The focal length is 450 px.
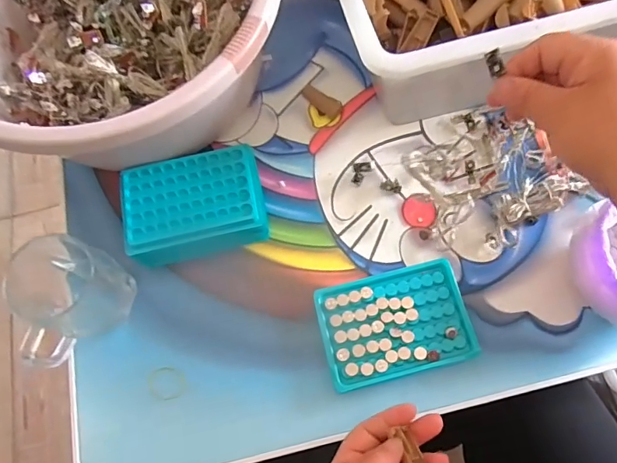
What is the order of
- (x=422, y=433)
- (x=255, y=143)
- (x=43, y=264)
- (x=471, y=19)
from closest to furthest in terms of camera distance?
1. (x=422, y=433)
2. (x=471, y=19)
3. (x=43, y=264)
4. (x=255, y=143)

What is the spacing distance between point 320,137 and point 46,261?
0.298m

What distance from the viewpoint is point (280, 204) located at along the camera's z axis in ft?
1.578

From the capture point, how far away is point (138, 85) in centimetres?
46.4

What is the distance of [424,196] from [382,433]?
23.9 cm

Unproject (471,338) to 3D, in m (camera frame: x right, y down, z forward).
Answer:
(0.148, 0.096, 0.388)

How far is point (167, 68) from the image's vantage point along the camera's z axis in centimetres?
49.8

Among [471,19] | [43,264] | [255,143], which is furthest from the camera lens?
[255,143]

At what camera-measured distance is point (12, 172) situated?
120.2cm

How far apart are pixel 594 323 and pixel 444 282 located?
138mm

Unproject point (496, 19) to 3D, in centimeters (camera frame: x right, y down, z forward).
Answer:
(16.9, -18.7, 40.6)

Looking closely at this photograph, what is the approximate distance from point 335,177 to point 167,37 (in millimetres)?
215

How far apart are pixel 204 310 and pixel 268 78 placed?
275 millimetres

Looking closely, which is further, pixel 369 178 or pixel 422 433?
pixel 369 178

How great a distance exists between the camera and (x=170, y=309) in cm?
45.0

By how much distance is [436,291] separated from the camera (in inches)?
16.17

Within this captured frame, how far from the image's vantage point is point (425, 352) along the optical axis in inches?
15.12

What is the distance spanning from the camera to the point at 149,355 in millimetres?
428

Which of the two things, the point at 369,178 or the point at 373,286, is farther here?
the point at 369,178

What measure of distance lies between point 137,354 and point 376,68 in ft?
1.091

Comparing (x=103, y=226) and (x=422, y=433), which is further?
(x=103, y=226)

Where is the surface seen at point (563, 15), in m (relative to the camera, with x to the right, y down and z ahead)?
(0.217, -0.182, 0.381)

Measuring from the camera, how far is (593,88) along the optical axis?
255 mm
